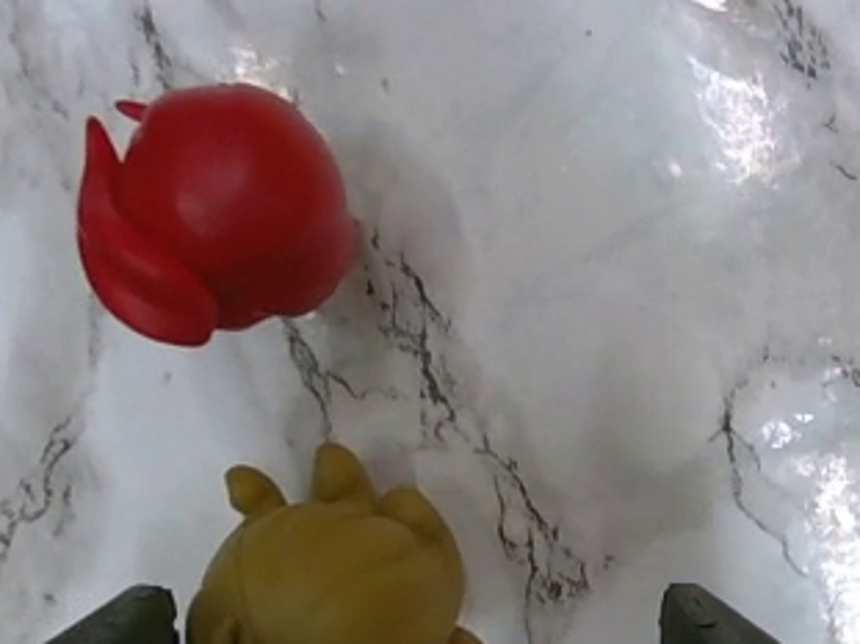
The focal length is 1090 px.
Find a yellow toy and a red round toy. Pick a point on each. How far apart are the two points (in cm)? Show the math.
Yellow toy: at (324, 609), depth ~ 14.5 cm
Red round toy: at (214, 230), depth ~ 14.2 cm
Gap across the image ~ 5.2 cm
Depth gap = 14.5 - 14.2 = 0.3 cm
Straight-line distance = sqrt(gap across the image**2 + depth gap**2) = sqrt(5.2**2 + 0.3**2) = 5.2 cm
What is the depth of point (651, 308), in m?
0.182
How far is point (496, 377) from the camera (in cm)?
18.8
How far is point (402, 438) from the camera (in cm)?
19.2
